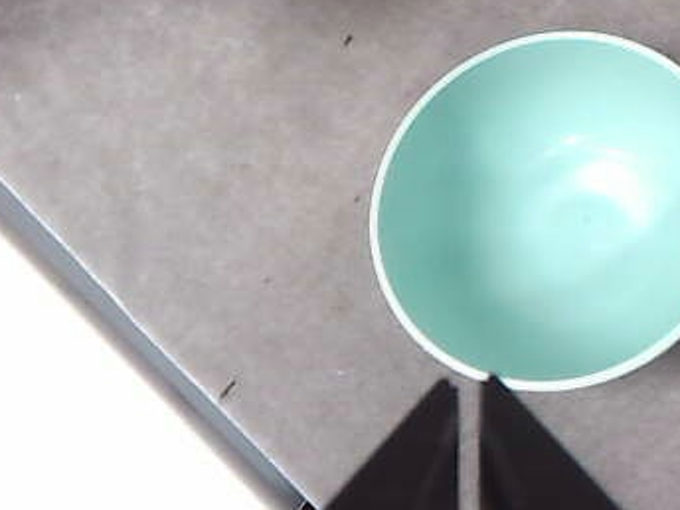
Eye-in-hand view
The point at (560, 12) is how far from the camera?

The camera is 354 mm from the point at (560, 12).

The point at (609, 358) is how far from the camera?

The camera is 282 mm from the point at (609, 358).

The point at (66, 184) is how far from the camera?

The camera is 443 mm from the point at (66, 184).

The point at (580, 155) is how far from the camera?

The camera is 325 mm from the point at (580, 155).

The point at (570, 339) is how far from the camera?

The camera is 309 mm from the point at (570, 339).

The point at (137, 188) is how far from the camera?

The camera is 423 mm from the point at (137, 188).

